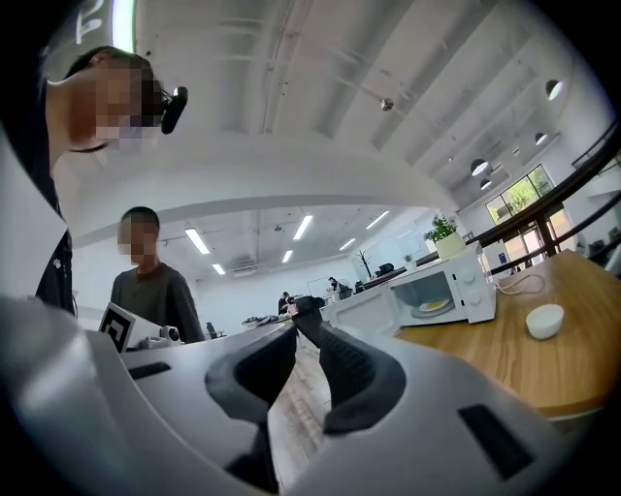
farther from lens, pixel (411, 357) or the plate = the plate
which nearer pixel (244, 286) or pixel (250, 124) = pixel (250, 124)
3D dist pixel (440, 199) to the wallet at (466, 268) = not in this picture
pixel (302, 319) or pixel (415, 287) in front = pixel (415, 287)
